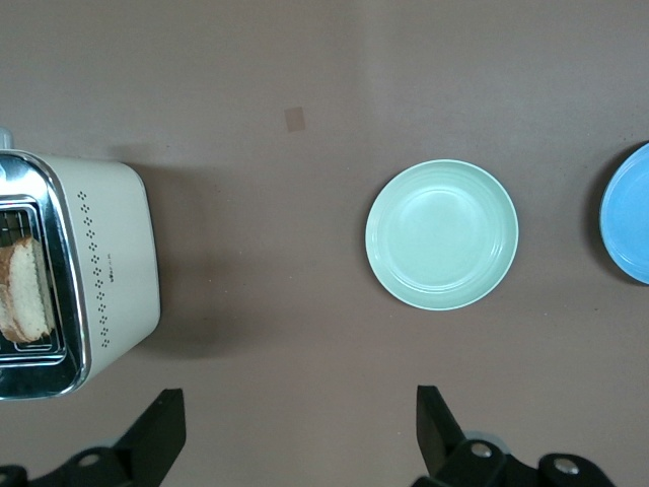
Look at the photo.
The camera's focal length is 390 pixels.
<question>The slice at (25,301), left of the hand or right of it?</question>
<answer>Left</answer>
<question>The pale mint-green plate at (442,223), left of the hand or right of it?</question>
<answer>Right</answer>
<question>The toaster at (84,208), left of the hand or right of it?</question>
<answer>Left</answer>
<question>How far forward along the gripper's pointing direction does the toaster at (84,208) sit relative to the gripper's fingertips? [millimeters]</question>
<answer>Around 242 mm</answer>
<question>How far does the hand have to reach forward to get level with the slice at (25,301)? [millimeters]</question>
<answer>Around 192 mm</answer>
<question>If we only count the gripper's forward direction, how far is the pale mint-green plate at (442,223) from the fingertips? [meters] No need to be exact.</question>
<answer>Around 0.37 m</answer>
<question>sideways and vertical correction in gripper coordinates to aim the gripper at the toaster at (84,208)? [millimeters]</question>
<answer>239 mm left, 82 mm up</answer>
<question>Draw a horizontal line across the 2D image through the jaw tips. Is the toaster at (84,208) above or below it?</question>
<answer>Above</answer>
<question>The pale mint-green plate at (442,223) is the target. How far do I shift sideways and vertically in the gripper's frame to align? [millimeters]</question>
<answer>164 mm right, 62 mm up</answer>
